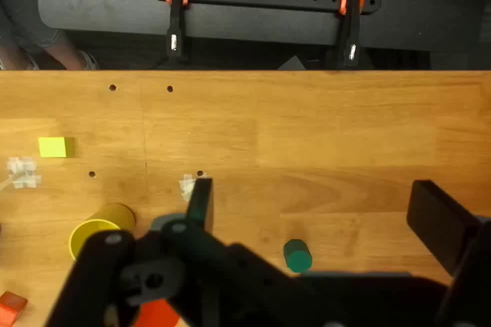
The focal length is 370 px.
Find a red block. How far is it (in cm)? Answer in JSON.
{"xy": [10, 305], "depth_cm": 56.2}
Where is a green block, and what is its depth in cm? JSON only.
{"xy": [298, 257], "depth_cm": 54.7}
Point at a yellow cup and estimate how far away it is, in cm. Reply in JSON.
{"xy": [114, 217], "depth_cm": 50.7}
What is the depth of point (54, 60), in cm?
114.0
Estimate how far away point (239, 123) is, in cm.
53.5
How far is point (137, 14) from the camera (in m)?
0.49
